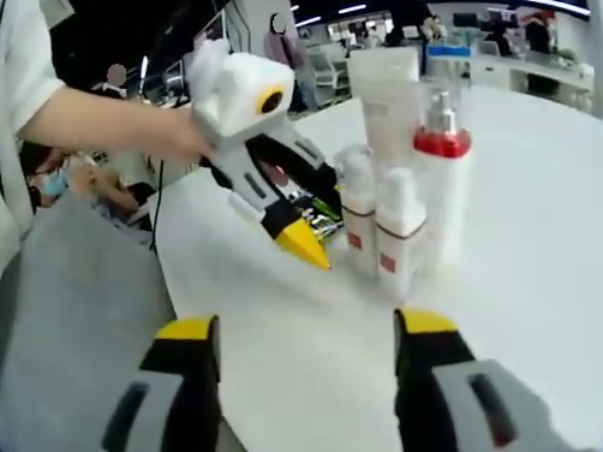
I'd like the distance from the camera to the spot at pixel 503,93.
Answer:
59.9 centimeters
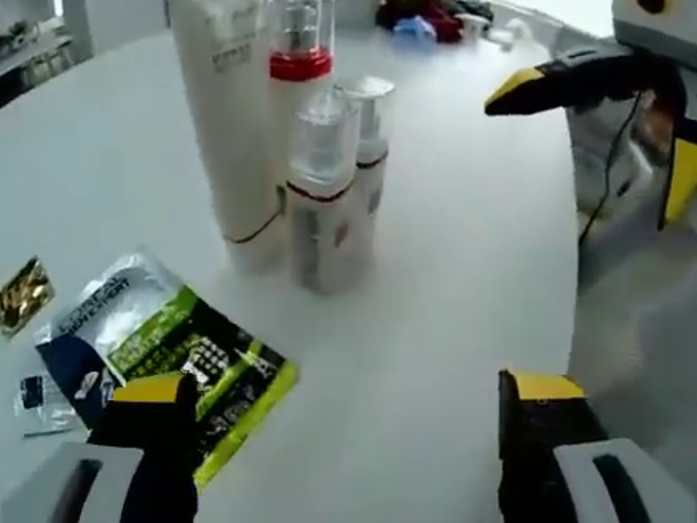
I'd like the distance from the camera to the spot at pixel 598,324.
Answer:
20.0 centimeters
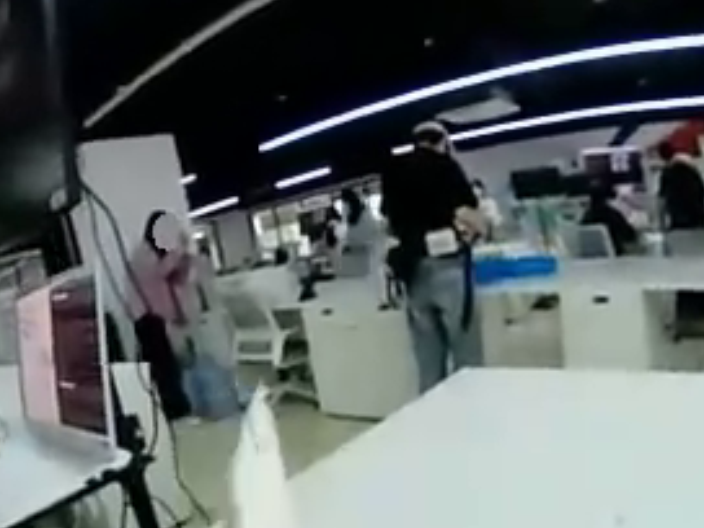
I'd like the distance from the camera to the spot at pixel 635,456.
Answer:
65.0 centimeters
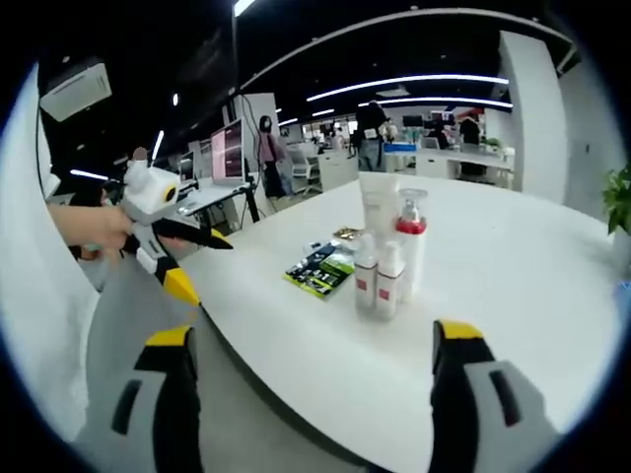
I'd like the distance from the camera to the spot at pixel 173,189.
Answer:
22.4 centimeters
